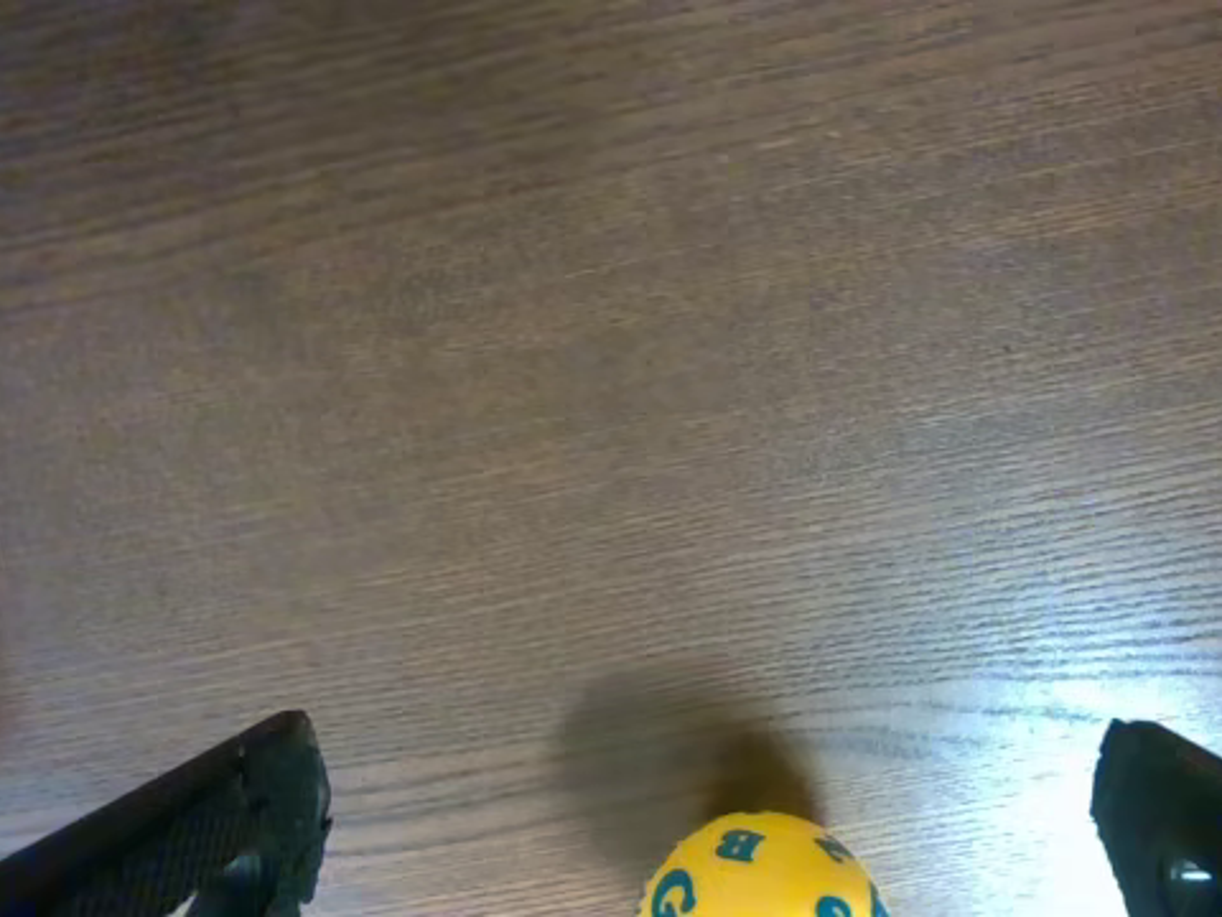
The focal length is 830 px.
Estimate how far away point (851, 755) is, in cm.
23.4
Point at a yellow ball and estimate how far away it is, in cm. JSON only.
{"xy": [759, 867], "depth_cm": 19.3}
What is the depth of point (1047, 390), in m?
0.215
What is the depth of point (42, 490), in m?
0.218
